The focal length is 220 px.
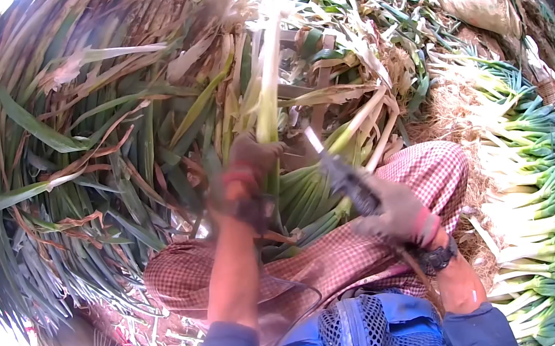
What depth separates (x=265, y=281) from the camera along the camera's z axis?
1.204 feet

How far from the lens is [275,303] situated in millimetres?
351

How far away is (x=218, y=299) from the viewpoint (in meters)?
0.266

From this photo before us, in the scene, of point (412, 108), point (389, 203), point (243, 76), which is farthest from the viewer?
point (412, 108)

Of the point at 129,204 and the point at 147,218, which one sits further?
the point at 147,218

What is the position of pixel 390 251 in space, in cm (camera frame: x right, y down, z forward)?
(19.5, 13.2, 32.7)

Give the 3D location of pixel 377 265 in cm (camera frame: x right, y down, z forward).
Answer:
(17.5, 15.7, 33.0)

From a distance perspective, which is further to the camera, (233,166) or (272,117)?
(272,117)

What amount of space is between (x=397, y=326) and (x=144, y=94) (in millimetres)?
612

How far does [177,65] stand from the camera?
0.449m

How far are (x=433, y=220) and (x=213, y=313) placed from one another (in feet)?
1.119

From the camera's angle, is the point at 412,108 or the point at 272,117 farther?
the point at 412,108

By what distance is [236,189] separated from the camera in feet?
1.093

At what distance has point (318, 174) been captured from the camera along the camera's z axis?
0.501 m

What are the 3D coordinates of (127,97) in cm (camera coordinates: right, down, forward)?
(-31.5, -16.6, 37.2)

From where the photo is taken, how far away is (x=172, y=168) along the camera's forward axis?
0.508 m

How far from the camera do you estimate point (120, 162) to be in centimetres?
37.5

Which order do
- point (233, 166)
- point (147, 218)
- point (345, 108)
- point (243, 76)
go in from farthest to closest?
point (345, 108) > point (243, 76) > point (147, 218) > point (233, 166)

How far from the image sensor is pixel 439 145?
0.330 metres

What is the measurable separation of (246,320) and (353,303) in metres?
0.152

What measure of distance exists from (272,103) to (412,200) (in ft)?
1.019

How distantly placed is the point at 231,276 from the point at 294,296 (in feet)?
0.474

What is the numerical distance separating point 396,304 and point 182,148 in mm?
531
